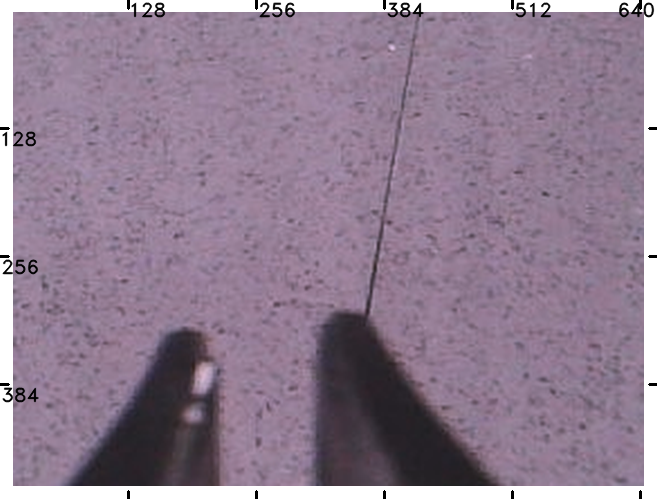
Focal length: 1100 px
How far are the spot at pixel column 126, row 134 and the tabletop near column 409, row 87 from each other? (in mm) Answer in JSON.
{"value_mm": 122}
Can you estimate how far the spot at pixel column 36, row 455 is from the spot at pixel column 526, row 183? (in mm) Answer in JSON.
{"value_mm": 207}
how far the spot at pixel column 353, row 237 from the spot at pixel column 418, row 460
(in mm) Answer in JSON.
{"value_mm": 333}
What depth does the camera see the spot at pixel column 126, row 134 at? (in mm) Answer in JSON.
{"value_mm": 455}
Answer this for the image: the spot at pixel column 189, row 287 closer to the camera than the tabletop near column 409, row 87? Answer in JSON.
{"value": true}
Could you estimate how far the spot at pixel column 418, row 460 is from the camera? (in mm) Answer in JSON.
{"value_mm": 87}
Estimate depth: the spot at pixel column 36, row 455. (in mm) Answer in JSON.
{"value_mm": 363}
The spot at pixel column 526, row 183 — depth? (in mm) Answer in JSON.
{"value_mm": 436}
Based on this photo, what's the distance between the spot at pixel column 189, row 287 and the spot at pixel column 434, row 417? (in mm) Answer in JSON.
{"value_mm": 316}
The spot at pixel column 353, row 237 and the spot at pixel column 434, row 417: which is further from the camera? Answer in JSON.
{"value": "spot at pixel column 353, row 237"}
